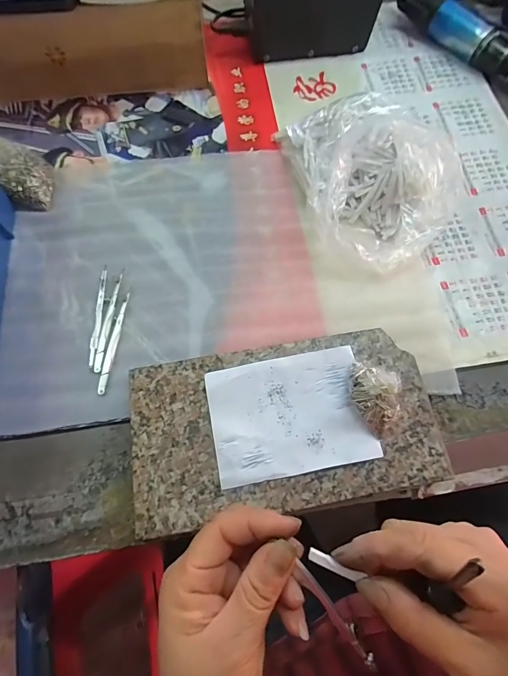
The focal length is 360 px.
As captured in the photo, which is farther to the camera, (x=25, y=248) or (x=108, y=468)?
(x=25, y=248)

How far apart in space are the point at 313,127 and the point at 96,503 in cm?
41.9

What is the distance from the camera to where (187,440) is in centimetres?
29.2

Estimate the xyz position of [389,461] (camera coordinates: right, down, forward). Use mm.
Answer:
(106, 96, 283)

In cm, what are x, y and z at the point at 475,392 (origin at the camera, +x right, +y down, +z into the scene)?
(20.3, 5.0, 33.4)

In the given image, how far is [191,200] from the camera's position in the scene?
409 mm

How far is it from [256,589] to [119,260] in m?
0.320

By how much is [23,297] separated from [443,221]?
1.402 feet

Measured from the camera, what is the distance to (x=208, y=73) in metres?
0.475

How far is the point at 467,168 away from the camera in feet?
1.407

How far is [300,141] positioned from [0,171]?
0.326m

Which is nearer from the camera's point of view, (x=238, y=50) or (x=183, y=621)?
(x=183, y=621)

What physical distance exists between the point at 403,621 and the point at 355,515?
31.3cm

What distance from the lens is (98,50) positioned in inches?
16.44

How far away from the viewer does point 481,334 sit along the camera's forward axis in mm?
348

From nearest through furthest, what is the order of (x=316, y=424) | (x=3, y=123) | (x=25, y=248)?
(x=316, y=424), (x=25, y=248), (x=3, y=123)

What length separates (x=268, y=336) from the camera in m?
0.338

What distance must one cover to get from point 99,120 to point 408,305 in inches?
16.94

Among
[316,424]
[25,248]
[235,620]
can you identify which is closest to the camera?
[235,620]

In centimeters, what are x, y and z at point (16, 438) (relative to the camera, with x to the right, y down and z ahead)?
(-21.1, 8.9, 32.3)

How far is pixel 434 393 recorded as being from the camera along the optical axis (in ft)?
1.088

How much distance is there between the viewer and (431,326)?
13.80 inches

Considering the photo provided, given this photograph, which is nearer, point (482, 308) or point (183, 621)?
point (183, 621)
